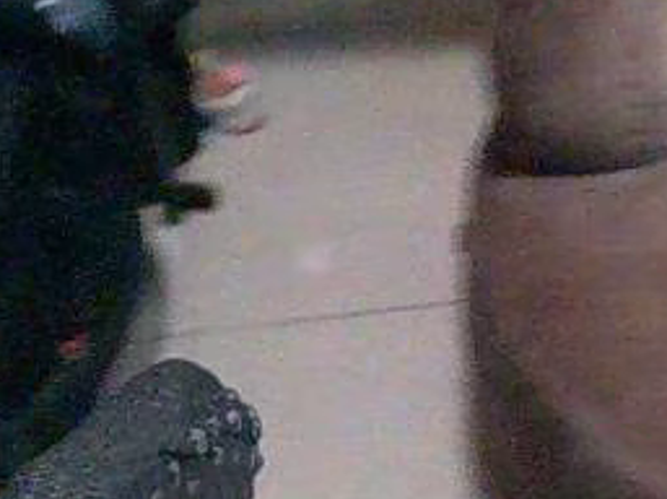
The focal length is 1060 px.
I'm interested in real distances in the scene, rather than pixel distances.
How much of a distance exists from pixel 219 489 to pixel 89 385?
3.072 ft

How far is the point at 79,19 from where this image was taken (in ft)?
3.810

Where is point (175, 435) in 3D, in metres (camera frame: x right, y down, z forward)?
(-0.013, 0.015, 0.088)

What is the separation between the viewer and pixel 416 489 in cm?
95.5

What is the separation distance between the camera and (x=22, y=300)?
37.84 inches

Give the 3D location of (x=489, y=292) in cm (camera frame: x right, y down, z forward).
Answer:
(9.8, 2.8, 65.5)

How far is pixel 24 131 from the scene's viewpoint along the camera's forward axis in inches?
41.30

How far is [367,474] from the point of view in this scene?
3.195ft

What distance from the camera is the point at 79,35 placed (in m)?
1.151

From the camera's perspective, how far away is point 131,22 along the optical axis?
1.105 m

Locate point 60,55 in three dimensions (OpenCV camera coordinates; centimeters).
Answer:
(-27.3, -19.4, 115.6)

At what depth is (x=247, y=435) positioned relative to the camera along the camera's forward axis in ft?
0.342

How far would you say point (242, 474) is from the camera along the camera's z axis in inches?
4.07

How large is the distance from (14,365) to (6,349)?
0.63 inches
